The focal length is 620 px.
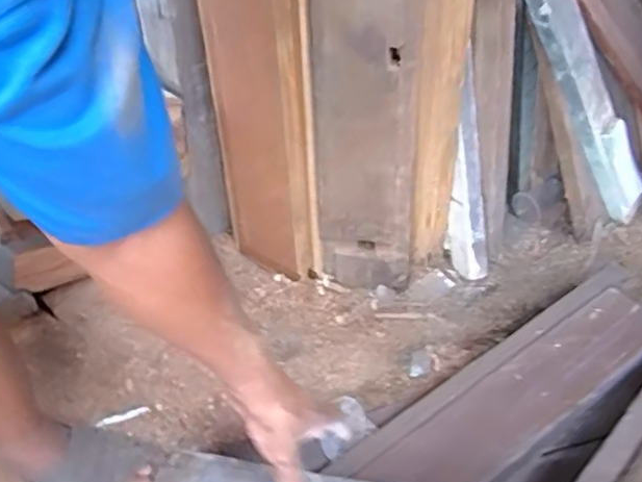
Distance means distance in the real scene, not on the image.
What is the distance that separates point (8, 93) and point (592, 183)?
41.24 inches

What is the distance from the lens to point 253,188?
40.37 inches

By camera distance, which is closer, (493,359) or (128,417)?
(493,359)

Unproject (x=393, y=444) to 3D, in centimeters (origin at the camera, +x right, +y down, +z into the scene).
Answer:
(9.9, 26.6, 81.5)

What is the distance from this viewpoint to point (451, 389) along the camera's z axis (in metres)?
0.86

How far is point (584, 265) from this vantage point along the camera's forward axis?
3.555 ft

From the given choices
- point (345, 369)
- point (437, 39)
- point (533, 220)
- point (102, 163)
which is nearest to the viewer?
point (102, 163)

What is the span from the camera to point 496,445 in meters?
0.77

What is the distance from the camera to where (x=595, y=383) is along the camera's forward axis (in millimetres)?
794

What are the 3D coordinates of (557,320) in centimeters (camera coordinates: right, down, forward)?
(35.2, 11.6, 89.0)

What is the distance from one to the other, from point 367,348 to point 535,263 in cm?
35.8

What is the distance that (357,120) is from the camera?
0.90 metres

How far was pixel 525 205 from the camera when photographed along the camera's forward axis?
1.18 m

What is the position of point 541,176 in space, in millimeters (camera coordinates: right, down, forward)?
(441, -128, 1188)

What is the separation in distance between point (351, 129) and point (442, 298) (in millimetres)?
339

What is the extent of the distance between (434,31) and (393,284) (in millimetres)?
435

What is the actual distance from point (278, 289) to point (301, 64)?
15.98 inches

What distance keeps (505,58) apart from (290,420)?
0.69 m

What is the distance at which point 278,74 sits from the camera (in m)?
0.90

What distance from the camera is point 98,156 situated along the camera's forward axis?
315mm

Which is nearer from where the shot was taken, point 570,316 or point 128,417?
point 570,316

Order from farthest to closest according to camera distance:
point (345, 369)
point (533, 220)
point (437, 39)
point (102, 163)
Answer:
point (533, 220), point (345, 369), point (437, 39), point (102, 163)

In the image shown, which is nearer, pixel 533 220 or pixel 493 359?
pixel 493 359
